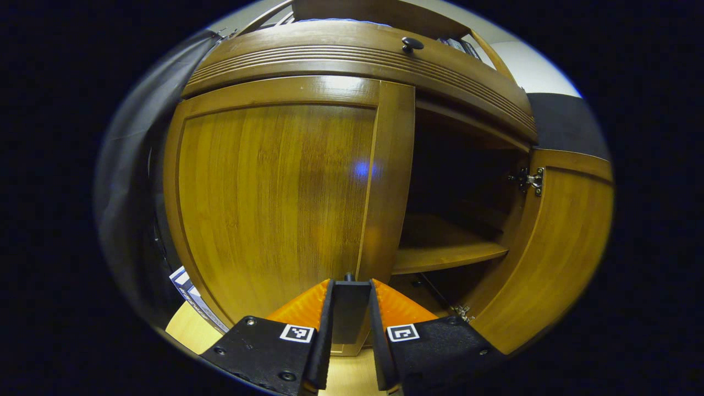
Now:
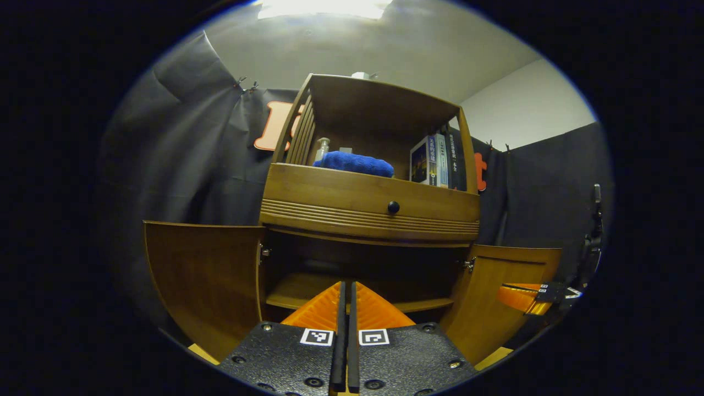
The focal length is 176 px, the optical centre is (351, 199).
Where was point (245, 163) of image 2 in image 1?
hidden
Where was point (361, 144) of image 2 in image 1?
hidden
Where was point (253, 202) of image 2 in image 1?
hidden
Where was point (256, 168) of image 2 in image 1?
hidden
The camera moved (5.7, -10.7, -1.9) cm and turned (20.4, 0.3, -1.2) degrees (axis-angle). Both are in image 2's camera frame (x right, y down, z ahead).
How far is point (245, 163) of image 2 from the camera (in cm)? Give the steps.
In image 1: hidden, so can't triangulate
Estimated depth ≈ 60.1 cm
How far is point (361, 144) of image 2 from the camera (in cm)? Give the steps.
In image 1: hidden, so can't triangulate
Estimated depth ≈ 65.8 cm
